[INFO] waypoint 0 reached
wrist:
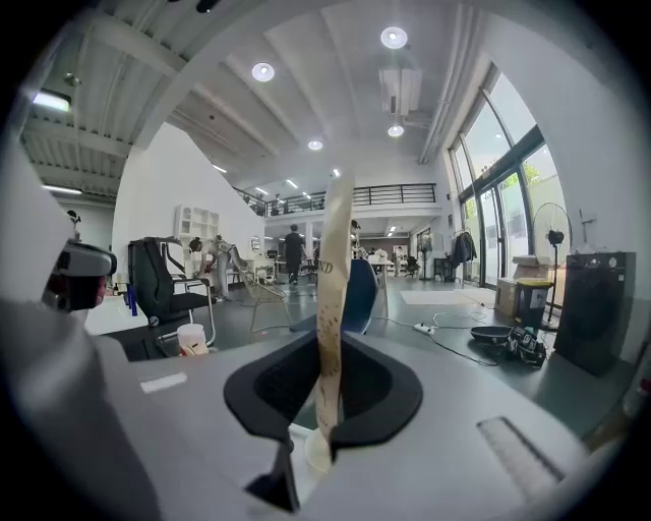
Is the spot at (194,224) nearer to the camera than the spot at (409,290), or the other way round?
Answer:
spot at (194,224)
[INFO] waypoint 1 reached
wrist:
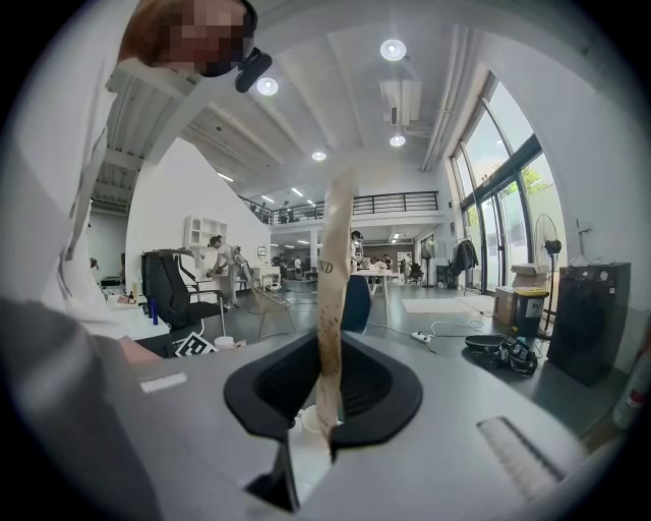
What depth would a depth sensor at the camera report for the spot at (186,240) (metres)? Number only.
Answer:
2.59
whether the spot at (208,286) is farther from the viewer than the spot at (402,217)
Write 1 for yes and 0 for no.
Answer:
0
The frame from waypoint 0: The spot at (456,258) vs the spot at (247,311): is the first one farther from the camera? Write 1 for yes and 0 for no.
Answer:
1
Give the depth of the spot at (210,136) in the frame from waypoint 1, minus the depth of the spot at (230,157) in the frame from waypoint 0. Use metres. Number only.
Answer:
-1.81
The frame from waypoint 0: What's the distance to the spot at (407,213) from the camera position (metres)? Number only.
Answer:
5.31
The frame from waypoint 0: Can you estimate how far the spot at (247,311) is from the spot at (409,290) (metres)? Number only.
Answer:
3.51
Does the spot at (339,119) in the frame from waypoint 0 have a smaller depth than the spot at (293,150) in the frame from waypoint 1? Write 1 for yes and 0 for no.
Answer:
1
